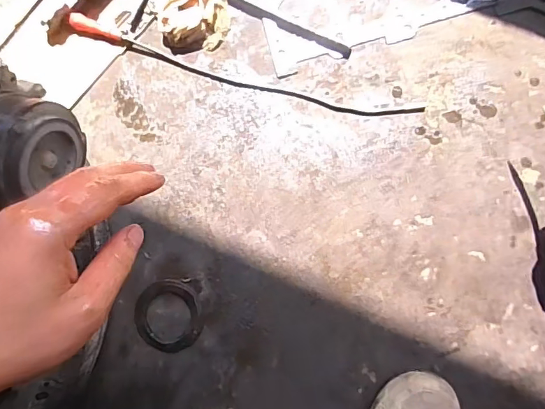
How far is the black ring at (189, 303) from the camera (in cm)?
61.4
